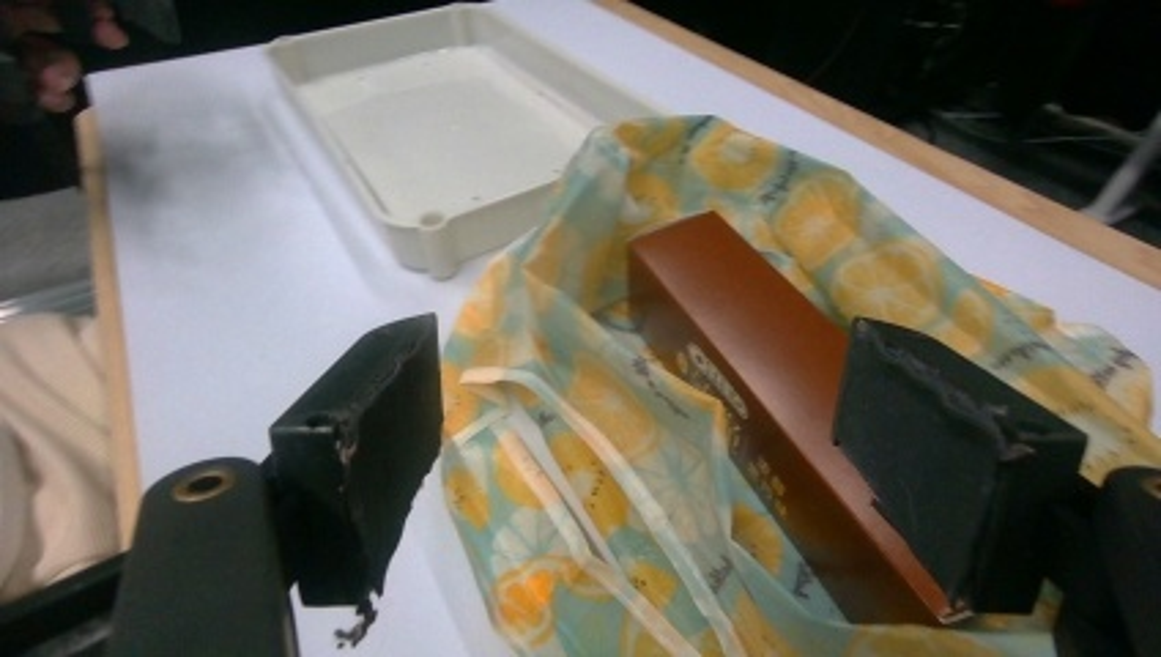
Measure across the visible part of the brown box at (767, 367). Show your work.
Physical size ≈ 18.3 cm
Endpoints: (666, 227), (950, 619)
Apparent size = sqrt((950 - 666)^2 + (619 - 227)^2) = 484 px
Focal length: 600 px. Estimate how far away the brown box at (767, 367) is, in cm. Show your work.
Depth = focal length * physical size / apparent size = 600 * 18.3 / 484 = 22.7 cm
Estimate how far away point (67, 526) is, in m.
0.281
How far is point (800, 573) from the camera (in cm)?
22.1
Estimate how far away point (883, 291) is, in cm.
24.9
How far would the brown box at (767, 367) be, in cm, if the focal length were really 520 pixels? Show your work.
Depth = focal length * physical size / apparent size = 520 * 18.3 / 484 = 19.7 cm
